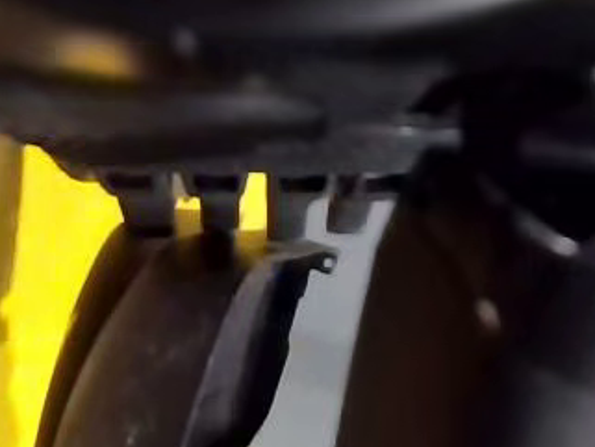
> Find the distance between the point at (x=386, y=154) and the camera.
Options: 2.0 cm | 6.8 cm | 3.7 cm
6.8 cm
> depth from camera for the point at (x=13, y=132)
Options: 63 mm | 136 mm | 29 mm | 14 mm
63 mm
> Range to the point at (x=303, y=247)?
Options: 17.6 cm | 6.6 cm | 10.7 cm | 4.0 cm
17.6 cm
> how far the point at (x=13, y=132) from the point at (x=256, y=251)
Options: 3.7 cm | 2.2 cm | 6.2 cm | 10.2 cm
10.2 cm
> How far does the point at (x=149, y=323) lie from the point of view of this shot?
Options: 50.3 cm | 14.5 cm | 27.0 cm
14.5 cm
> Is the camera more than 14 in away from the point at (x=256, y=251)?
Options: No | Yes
No
